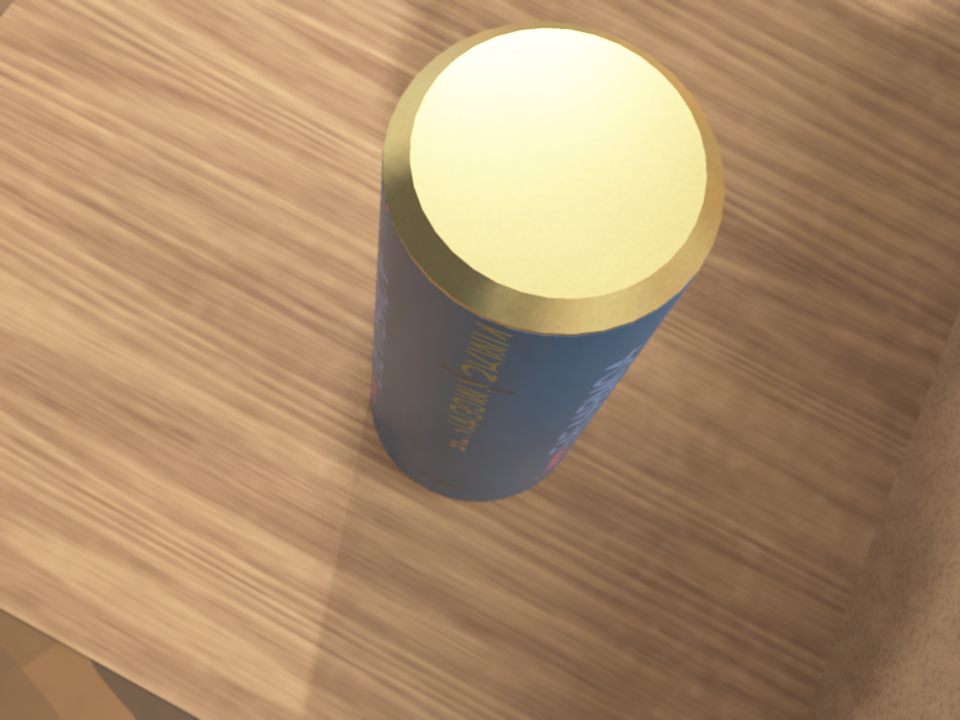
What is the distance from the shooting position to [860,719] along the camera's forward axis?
257 mm

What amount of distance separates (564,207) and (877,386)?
0.173 m

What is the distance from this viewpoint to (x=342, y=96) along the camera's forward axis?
32.9 centimetres

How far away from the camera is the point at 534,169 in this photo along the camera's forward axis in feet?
0.584

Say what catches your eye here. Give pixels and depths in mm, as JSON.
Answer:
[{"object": "can", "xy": [529, 247], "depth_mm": 174}]

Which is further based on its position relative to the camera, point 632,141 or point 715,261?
point 715,261

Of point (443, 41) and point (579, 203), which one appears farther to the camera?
point (443, 41)

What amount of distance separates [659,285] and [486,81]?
0.134 feet

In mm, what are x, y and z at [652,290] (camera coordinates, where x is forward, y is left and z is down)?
(176, -25, -10)

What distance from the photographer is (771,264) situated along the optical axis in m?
0.327

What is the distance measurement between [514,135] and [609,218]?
1.9 centimetres

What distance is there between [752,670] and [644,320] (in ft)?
0.475

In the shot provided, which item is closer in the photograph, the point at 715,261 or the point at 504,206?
the point at 504,206

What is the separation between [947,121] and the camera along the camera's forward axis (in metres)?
0.347

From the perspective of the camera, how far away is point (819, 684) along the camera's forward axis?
11.47 inches

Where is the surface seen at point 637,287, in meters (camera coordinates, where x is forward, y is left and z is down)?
(0.174, -0.023, -0.011)

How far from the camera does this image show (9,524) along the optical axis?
285 millimetres

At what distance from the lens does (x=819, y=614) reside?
0.977ft
